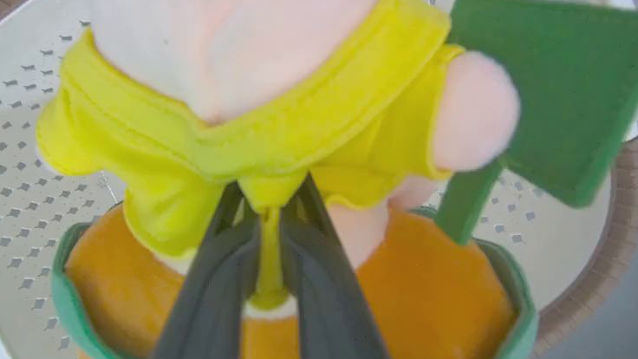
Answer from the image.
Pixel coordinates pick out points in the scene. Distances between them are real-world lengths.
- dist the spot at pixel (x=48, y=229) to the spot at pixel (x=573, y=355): 0.392 m
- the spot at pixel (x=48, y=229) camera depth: 0.241 m
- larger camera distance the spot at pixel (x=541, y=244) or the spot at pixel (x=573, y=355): The spot at pixel (x=573, y=355)
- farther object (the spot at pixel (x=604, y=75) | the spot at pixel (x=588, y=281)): The spot at pixel (x=588, y=281)
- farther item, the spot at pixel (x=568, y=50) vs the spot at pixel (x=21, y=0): The spot at pixel (x=21, y=0)
